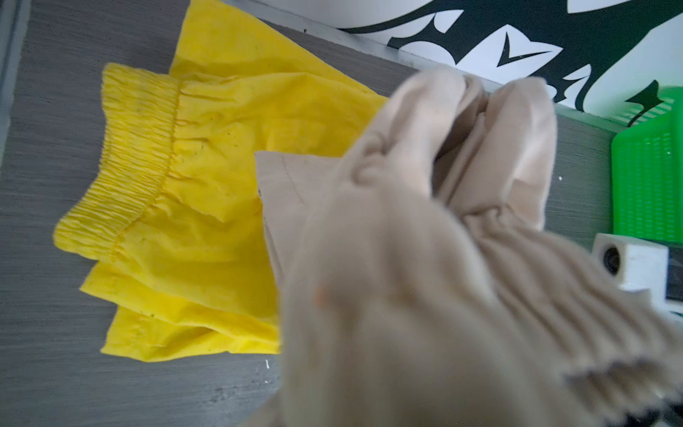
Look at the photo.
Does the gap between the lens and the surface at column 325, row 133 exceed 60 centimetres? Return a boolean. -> false
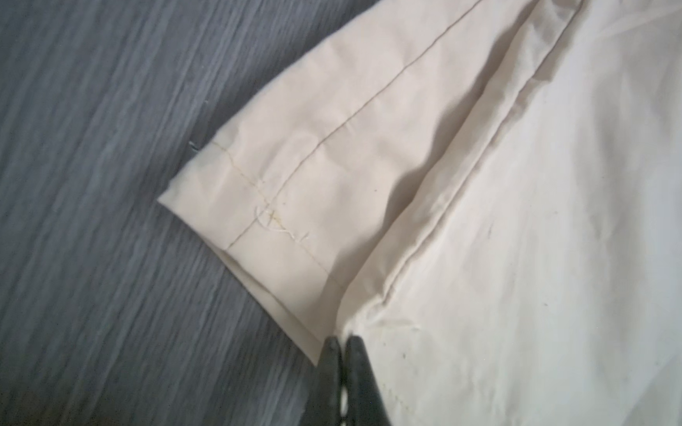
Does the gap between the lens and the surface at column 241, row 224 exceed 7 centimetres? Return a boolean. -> true
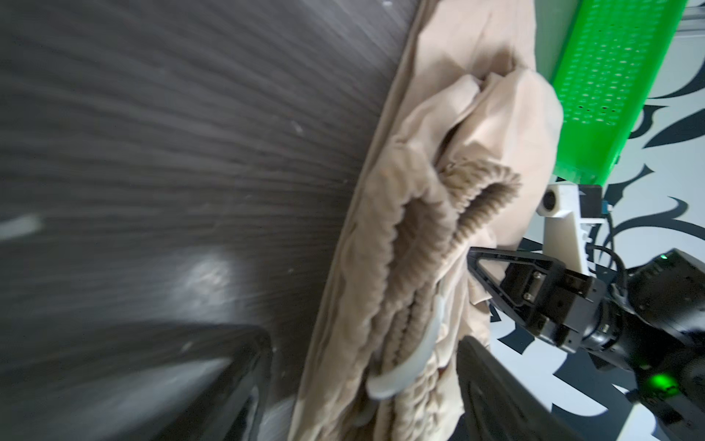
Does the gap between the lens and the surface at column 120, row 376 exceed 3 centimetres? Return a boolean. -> true
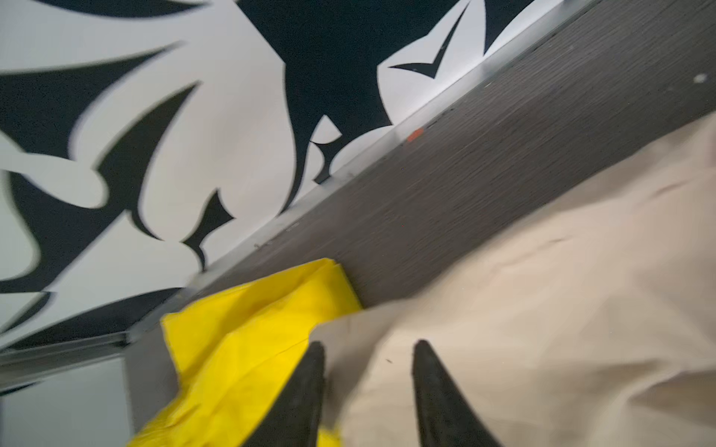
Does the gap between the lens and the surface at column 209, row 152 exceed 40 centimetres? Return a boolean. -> false
